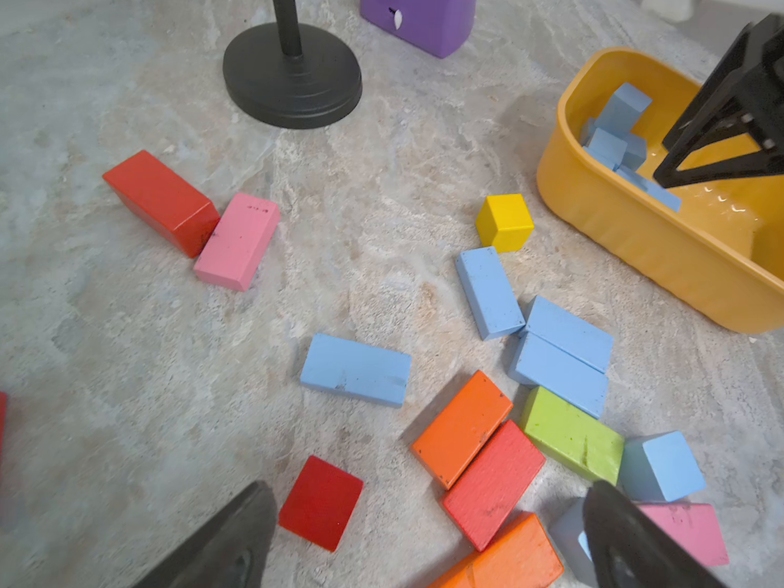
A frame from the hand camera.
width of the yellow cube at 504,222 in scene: 40 millimeters.
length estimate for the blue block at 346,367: 57 millimeters.
